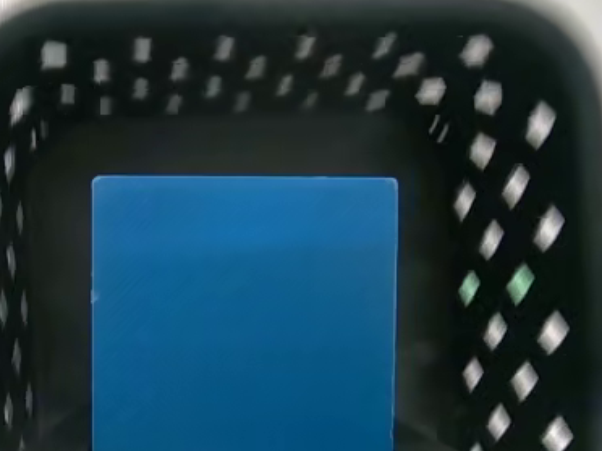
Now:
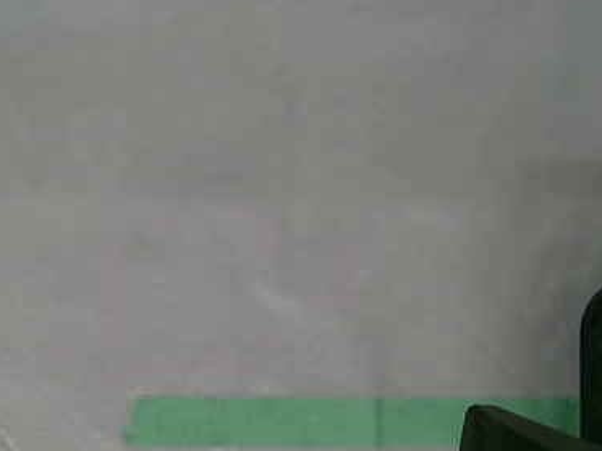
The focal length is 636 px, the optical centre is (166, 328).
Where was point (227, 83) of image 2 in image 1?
out of view
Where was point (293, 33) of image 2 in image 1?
out of view
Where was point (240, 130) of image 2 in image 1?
out of view
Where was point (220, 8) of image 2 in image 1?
out of view
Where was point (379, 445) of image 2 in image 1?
out of view
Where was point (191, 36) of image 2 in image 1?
out of view
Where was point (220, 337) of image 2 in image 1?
out of view
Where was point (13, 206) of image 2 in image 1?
out of view
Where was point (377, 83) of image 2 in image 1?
out of view
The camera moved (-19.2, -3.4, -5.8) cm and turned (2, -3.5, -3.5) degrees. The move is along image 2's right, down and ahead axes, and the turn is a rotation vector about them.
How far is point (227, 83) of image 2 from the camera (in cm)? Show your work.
Same point in image 1: out of view, so can't triangulate
Estimated depth: about 24.3 cm
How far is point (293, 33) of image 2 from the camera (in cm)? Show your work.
Same point in image 1: out of view, so can't triangulate
Estimated depth: about 24.3 cm
